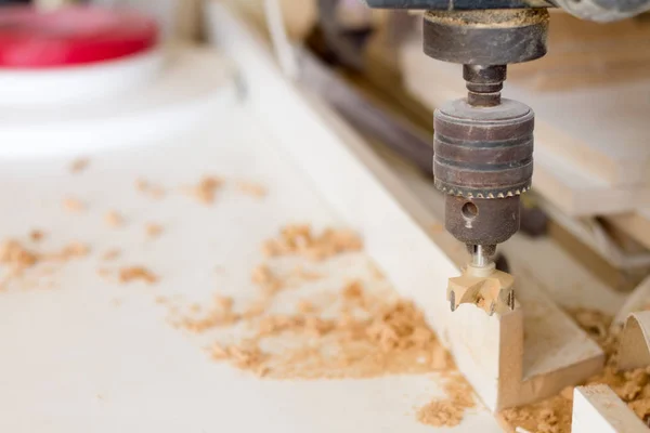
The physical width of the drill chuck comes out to 5.2 cm.
